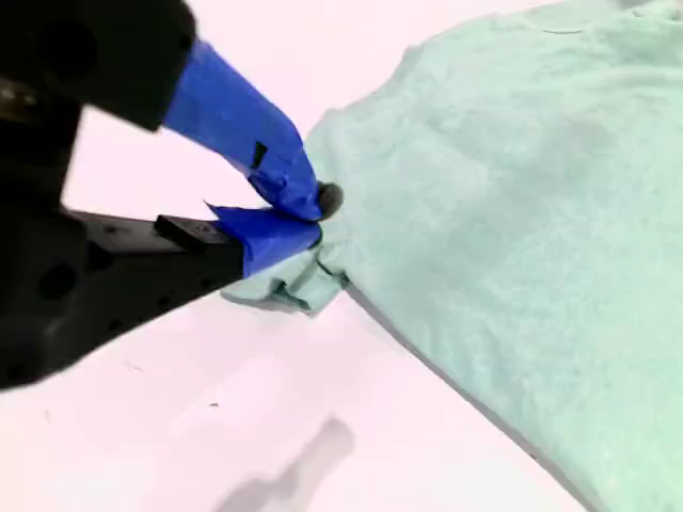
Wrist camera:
Can you tell me whether the surface at <488, 378> or the t-shirt @ <512, 191> is closer to the camera?

the surface at <488, 378>

Determine the distance from the t-shirt @ <512, 191> to the surface at <488, 378>. Give it in cm.

7.2 centimetres

The surface at <657, 461> — depth (cm)?

11.2 centimetres

the depth at the surface at <448, 408> (cm)?

13.9 centimetres

